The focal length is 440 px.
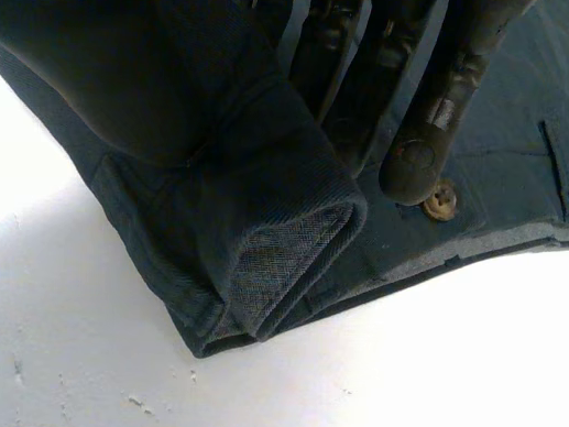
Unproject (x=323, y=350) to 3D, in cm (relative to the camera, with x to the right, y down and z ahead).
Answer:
(1.3, 4.6, 14.9)

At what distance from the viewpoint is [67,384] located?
0.382ft

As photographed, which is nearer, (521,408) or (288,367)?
(288,367)

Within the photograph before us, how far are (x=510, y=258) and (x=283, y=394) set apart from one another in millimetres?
131

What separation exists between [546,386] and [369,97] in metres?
0.151

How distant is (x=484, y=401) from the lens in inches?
6.72

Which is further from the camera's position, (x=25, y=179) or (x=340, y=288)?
(x=340, y=288)

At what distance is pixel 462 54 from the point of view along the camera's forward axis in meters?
0.111

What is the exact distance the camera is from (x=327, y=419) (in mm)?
141

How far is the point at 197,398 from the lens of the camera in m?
0.128

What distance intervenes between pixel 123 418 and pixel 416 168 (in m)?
0.103

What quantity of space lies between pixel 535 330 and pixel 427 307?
0.203 feet

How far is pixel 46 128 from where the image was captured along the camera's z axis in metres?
0.134

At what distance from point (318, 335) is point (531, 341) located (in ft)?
0.349

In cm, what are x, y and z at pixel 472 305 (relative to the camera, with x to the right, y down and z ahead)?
(7.9, 3.9, 18.6)

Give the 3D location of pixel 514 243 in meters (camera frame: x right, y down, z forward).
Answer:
(0.105, 0.014, 0.201)

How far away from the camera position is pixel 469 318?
182mm

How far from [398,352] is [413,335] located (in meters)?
0.010

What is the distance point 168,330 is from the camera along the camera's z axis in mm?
131

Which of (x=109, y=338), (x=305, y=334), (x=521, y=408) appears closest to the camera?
(x=109, y=338)

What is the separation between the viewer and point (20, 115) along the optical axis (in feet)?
0.439

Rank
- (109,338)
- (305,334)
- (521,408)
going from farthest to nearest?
(521,408) → (305,334) → (109,338)

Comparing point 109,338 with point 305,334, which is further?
point 305,334
